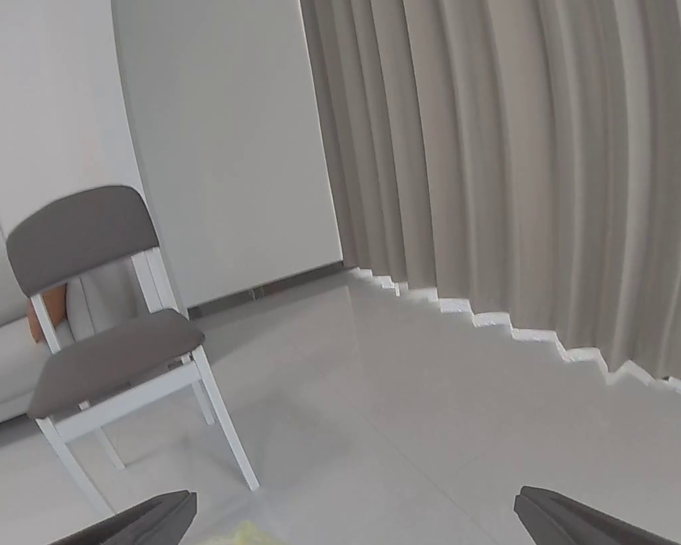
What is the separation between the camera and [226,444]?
96.1 centimetres

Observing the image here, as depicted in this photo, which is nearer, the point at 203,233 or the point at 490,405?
the point at 490,405

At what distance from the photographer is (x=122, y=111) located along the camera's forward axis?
117.0cm

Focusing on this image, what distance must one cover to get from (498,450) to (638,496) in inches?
13.95

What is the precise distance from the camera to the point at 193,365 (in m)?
0.668

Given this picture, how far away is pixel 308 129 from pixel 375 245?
905mm

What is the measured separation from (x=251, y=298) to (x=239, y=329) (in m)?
0.444

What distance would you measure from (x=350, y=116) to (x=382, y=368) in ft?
4.729

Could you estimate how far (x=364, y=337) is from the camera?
149.0cm

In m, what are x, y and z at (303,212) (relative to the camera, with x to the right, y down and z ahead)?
(-0.247, -0.405, 2.340)

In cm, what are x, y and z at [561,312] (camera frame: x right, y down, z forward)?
(77.0, 12.0, 107.6)

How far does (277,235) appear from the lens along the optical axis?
7.494 ft

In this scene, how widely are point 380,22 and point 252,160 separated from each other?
109.4 centimetres

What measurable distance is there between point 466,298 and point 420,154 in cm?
71.2

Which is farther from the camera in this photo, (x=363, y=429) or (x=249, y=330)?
(x=249, y=330)

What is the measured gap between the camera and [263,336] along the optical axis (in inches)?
67.08

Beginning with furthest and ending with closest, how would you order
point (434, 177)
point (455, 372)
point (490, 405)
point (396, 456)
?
point (434, 177) → point (455, 372) → point (490, 405) → point (396, 456)

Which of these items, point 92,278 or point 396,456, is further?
point 92,278

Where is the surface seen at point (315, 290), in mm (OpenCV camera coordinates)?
(-161, 116, 2253)

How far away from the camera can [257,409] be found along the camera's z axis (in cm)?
111.5

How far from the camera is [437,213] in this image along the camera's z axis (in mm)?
1551

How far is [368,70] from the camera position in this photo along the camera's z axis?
5.517 ft

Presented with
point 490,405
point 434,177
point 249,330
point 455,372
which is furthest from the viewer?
point 249,330
